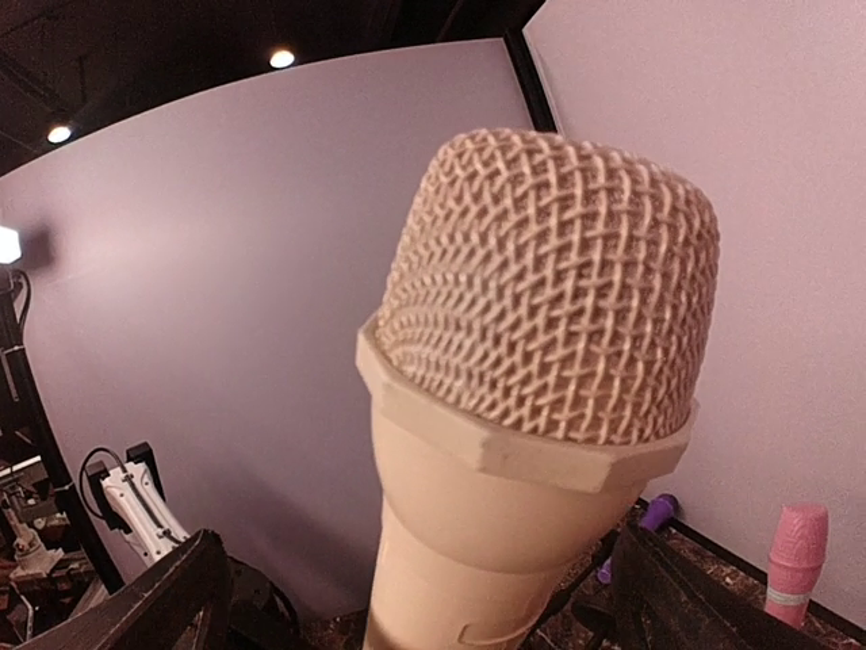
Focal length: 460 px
Could you work out how far sideways the hand needs to shift to line up with the pink microphone seen at 799,542?

25.3 centimeters to the right.

After a 4 centimeters push forward along its pointing axis, is the end effector still shy of the pink microphone seen at 799,542?

Yes.

